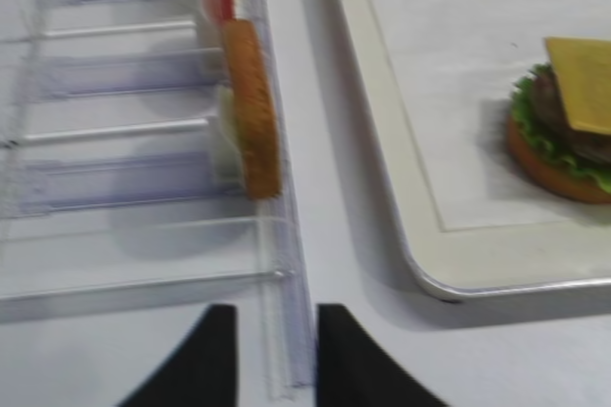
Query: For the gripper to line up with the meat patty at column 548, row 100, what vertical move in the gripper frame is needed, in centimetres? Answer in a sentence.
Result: Go 1.4 centimeters up.
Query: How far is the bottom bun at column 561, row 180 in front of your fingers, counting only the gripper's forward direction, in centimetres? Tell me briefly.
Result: The bottom bun at column 561, row 180: 20.8 centimeters.
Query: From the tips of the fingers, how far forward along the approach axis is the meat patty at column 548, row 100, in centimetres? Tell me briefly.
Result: Around 22.2 centimeters forward.
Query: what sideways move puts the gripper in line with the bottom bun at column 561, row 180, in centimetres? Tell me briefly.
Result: 16.9 centimeters to the right.
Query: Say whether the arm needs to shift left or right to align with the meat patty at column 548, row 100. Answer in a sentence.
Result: It's right for the meat patty at column 548, row 100.
